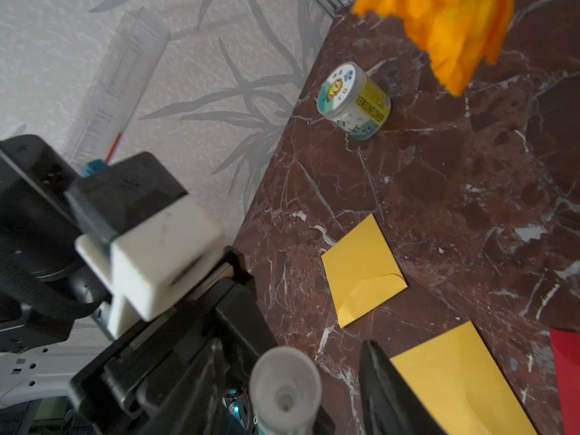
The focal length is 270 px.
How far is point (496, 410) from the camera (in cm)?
22.4
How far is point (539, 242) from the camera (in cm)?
24.0
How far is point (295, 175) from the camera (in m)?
0.590
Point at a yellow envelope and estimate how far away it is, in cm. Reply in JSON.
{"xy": [363, 273], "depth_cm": 36.9}
